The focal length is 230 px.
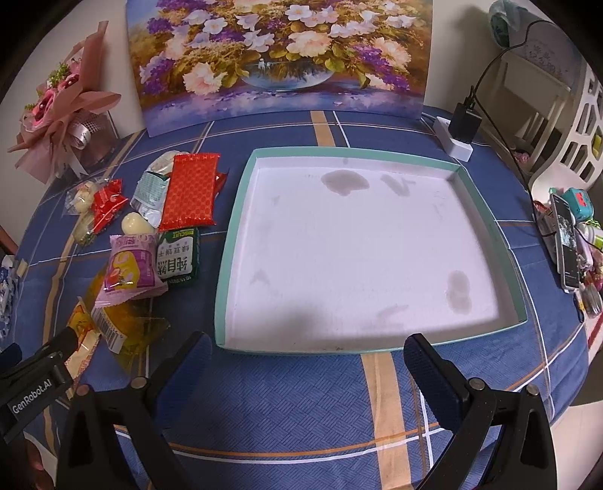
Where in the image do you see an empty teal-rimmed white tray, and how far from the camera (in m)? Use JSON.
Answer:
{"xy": [236, 211], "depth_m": 0.213}

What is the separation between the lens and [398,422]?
5.68 inches

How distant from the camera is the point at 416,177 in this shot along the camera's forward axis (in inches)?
10.99

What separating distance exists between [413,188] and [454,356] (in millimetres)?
211

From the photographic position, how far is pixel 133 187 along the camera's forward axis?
287mm

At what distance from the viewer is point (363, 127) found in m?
0.350

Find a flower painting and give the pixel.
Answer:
(279,57)

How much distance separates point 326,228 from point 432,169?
191mm

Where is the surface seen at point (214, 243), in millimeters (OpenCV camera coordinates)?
(-95, -23, 229)

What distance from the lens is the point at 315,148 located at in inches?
10.36

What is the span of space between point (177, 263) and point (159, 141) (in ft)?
1.160

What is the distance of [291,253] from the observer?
22.0 centimetres

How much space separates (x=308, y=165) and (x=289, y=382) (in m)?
0.249

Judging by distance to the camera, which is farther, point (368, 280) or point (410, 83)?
point (410, 83)

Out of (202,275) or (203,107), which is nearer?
(202,275)

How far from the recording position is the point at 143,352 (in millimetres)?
170

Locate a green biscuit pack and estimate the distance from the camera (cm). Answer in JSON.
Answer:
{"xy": [179, 256], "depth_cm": 19.5}

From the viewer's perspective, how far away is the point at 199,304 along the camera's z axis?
196 millimetres

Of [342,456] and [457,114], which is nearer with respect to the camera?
[342,456]

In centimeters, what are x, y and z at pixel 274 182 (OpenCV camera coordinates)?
(-3.7, -10.1, 26.8)
